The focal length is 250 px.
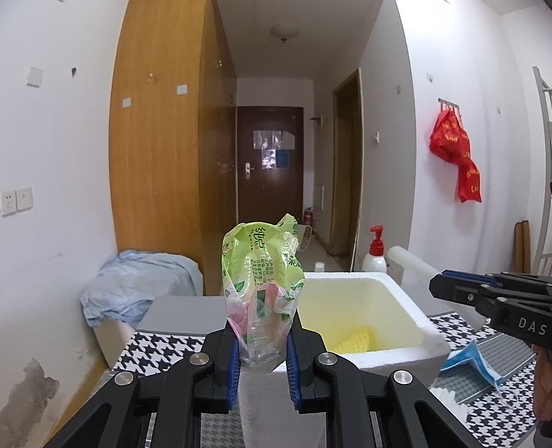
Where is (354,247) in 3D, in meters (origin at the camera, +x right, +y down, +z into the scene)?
(0.750, 0.216, 2.283)

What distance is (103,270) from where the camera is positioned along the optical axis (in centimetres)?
116.5

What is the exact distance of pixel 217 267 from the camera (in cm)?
199.7

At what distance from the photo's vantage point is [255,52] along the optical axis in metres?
2.641

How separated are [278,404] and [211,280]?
65.05 inches

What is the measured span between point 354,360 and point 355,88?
258.0cm

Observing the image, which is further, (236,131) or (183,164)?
(236,131)

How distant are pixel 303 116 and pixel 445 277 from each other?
13.147 feet

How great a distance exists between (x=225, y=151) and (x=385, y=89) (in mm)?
1695

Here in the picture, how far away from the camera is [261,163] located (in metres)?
3.842

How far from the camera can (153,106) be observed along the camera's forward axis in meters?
1.226

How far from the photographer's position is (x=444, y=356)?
0.486ft

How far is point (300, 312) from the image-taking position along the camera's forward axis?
0.311 metres

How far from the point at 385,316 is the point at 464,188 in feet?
5.137

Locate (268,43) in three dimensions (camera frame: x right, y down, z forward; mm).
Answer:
(-49, -2144, 2378)

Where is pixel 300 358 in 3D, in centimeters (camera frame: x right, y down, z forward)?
(0.9, 4.8, 8.0)

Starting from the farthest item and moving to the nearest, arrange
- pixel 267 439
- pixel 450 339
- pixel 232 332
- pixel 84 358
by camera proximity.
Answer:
1. pixel 84 358
2. pixel 450 339
3. pixel 267 439
4. pixel 232 332

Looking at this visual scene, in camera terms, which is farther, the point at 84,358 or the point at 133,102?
the point at 133,102

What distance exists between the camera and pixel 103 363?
3.340 ft

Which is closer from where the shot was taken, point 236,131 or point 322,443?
point 322,443

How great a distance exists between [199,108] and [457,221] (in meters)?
1.818

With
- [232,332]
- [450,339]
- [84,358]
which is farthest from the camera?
[84,358]

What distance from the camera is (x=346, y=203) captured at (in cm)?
286.5
